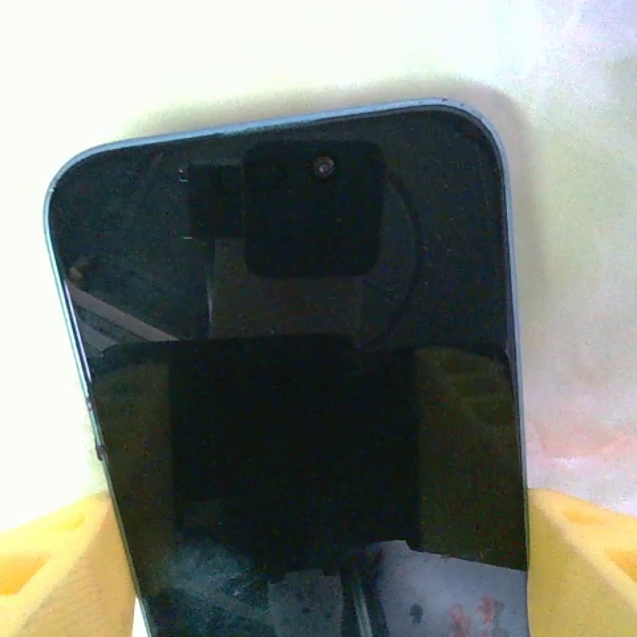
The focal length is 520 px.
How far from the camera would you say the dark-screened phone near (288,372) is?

I'd say 8.6 cm.

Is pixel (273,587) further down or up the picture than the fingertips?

Pixel (273,587) is further down in the picture.

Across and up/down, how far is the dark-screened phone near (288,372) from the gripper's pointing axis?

It's 0.7 cm to the left and 2.8 cm up in the gripper's frame.

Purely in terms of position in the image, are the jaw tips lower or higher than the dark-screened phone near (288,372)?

The jaw tips are lower in the image.

